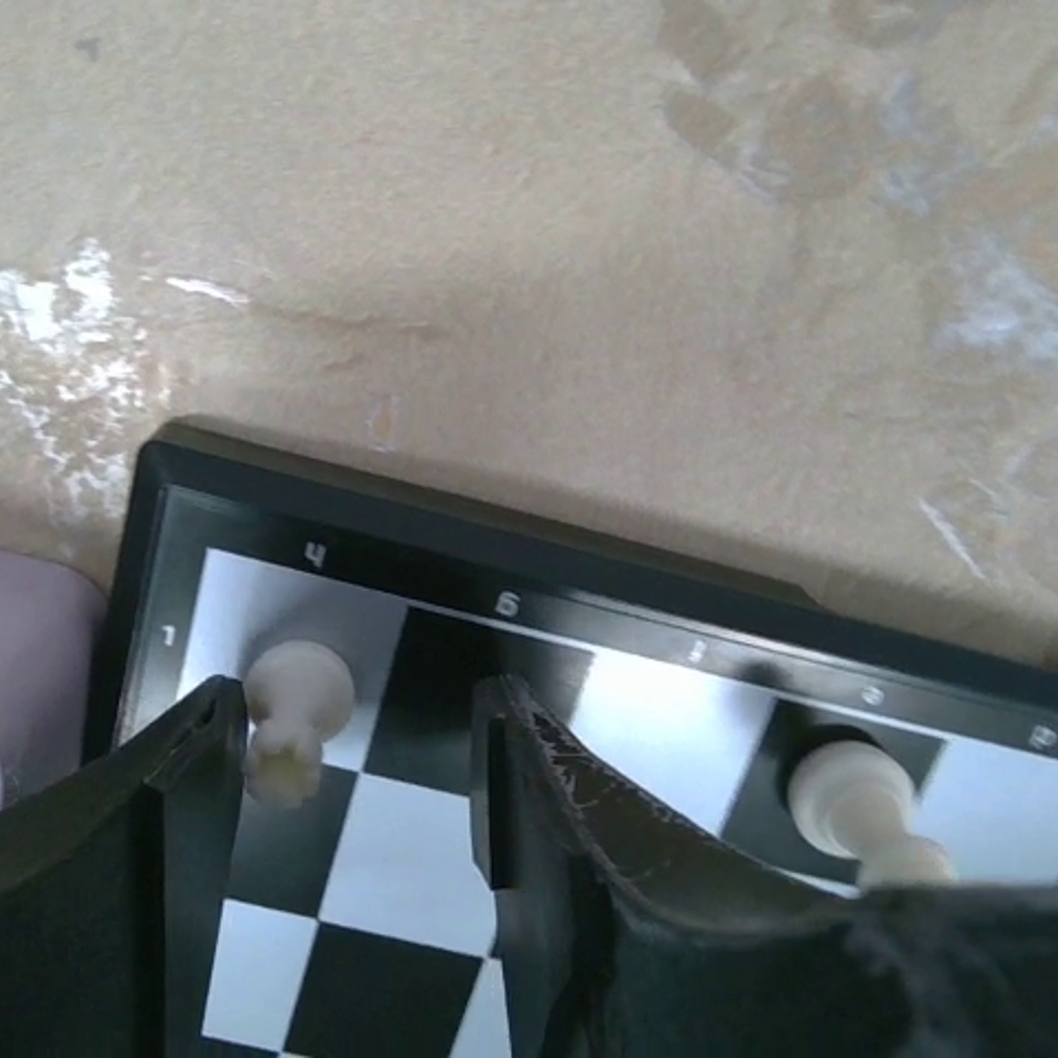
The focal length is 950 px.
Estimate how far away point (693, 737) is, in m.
0.159
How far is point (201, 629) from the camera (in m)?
0.153
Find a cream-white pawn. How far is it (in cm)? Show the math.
Location: (298, 682)
Edges: (299, 640), (299, 803)
Size in pixels = 803 - 640 = 163 px
True size ≈ 2.6 cm
Distance from the camera = focal length · true size / size in pixels = 950 · 2.6 / 163 = 15.2 cm
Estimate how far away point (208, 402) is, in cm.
15.9
